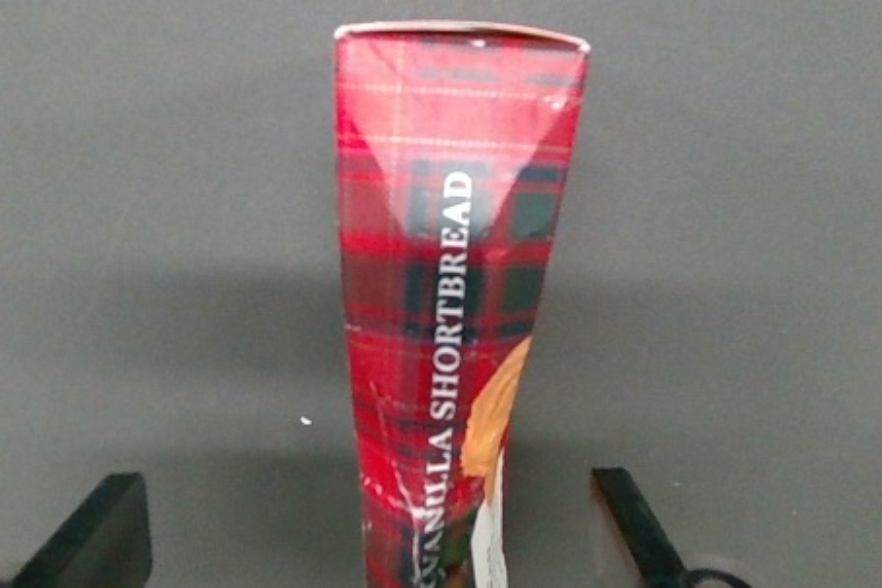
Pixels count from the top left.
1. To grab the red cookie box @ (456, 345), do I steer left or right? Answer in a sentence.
The red cookie box @ (456, 345) is positioned to the gripper's right.
